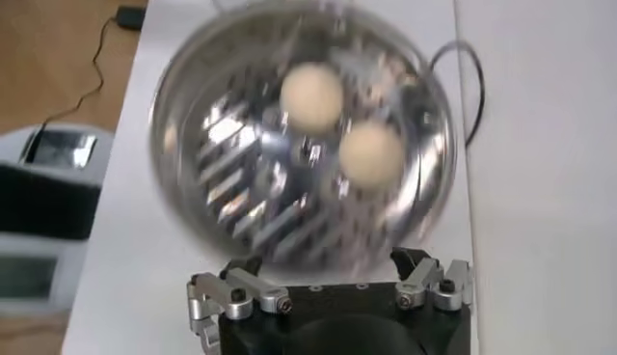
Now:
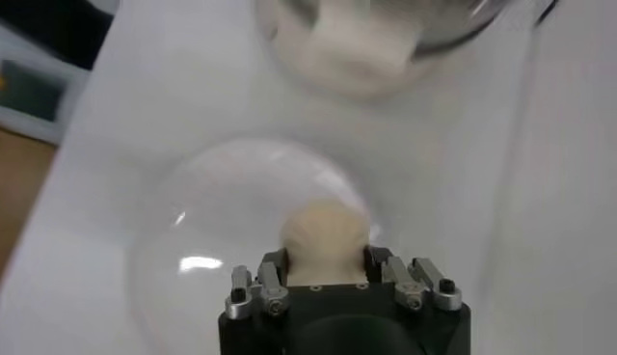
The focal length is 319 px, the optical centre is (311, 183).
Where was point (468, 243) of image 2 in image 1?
out of view
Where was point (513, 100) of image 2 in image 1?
[462, 218]
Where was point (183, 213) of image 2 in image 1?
out of view
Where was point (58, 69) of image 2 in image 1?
[46, 247]
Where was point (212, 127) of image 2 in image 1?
[187, 335]
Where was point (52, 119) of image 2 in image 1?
[46, 296]
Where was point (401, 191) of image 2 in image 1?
hidden
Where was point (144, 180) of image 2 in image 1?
out of view
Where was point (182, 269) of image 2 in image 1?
out of view
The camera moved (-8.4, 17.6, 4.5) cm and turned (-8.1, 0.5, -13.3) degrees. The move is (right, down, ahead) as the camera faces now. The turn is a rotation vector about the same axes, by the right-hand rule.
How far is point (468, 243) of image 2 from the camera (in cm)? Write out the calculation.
Match in image 1: out of view, so can't triangulate
Estimated depth ≈ 47.6 cm
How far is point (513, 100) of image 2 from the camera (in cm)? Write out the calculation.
Match in image 1: (462, 218)
Lens distortion: small
With the camera's turn undone = (462, 218) rotated by (8.1, -0.5, 13.3) degrees = (450, 206)
Parallax in y = 206 - 100 = 106 px
Pixels from centre = 206 - 183 = 23 px
Depth = (focal length * move down - pixels from centre * move ahead) / parallax = (319 * 17.6 - 23 * 4.5) / 106 = (5614.4 - 103.5) / 106 = 5510.9 / 106 = 52.0 cm
